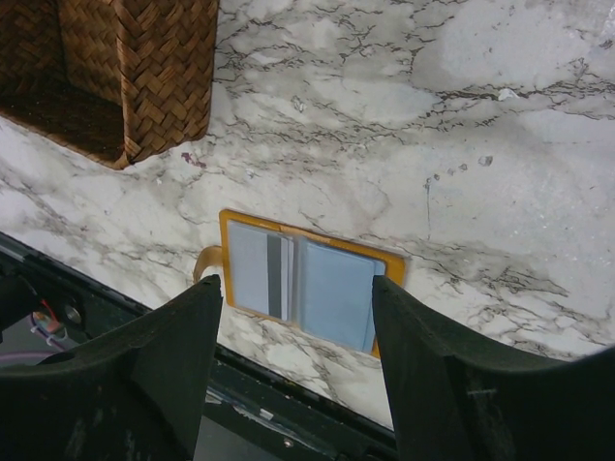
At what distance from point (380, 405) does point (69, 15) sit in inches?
16.72

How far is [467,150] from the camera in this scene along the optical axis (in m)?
0.222

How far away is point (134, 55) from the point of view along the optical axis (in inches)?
7.95

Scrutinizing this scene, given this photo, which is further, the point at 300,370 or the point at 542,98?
the point at 300,370

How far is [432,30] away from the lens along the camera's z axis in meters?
0.202

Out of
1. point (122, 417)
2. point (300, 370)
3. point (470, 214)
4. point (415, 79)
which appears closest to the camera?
point (122, 417)

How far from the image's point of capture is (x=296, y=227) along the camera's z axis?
0.300 m

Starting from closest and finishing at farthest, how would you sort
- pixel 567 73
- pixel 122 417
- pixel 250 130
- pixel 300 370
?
pixel 122 417 → pixel 567 73 → pixel 250 130 → pixel 300 370

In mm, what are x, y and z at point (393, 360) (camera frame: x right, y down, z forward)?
(24, 37, 107)

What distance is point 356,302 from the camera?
294 mm

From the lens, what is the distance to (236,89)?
26.8 cm

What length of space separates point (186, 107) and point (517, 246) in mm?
234

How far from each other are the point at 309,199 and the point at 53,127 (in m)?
0.186

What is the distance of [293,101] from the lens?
0.834ft

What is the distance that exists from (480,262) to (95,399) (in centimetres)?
24.0

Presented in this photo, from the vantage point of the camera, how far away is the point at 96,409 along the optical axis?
62 mm

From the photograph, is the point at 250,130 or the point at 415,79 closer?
the point at 415,79

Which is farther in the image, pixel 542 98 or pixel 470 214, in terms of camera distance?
pixel 470 214

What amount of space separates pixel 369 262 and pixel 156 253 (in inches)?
9.18

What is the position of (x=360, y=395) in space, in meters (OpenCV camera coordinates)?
(0.051, 0.158, 0.360)

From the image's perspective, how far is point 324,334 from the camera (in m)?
0.328

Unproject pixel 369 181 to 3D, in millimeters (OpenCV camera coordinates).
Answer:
(42, -33, 257)

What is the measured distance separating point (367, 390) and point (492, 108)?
26.5cm
